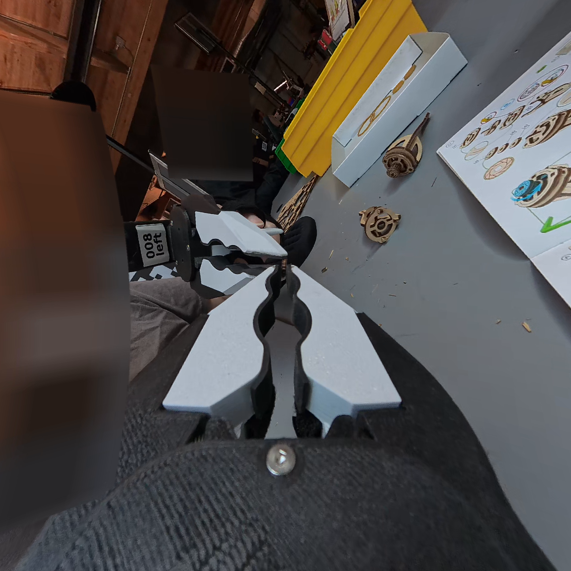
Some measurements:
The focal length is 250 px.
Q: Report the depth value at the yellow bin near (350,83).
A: Roughly 429 millimeters from the viewpoint.
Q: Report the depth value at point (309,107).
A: Roughly 446 millimeters from the viewpoint.
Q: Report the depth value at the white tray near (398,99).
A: Roughly 283 millimeters from the viewpoint.
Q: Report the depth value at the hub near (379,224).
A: Roughly 224 millimeters from the viewpoint.
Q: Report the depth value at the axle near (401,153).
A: Roughly 234 millimeters from the viewpoint.
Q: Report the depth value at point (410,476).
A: Roughly 47 millimeters from the viewpoint.
